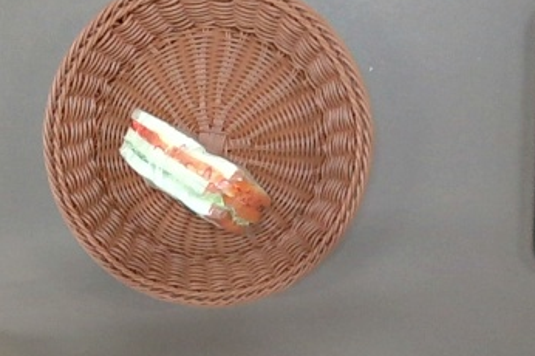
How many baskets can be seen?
One basket
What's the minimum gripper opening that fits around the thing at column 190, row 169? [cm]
I'd say 4.5 cm.
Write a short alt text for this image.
A colourful packaged item lying in a round brown wicker-style basket on a grey surface.
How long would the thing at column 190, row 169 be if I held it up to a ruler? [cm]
It comes to about 14.1 cm.
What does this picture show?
A round brown woven basket sits on a grey surface, holding a single wrapped item with white, green and orange-red colouring.
